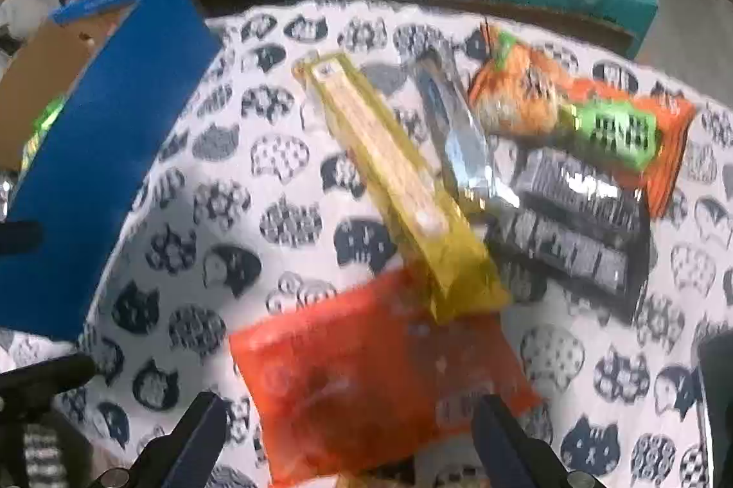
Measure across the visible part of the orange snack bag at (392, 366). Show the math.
Physical size: about 14.2 cm
Endpoints: (260, 417), (500, 325)
Apparent size = sqrt((500 - 260)^2 + (417 - 325)^2) = 257 px
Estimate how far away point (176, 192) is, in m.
0.26
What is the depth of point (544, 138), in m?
0.22
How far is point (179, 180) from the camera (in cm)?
26.6
